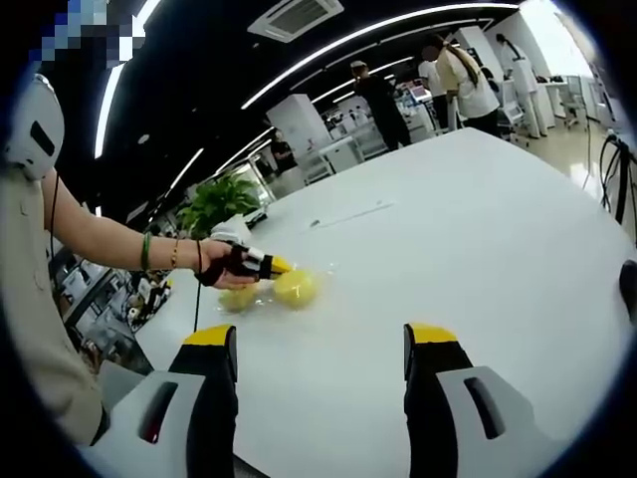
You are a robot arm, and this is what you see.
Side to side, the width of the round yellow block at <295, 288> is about 8 cm.
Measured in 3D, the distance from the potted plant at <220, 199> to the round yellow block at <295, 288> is 65 cm.
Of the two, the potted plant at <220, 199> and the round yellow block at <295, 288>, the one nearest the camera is the round yellow block.
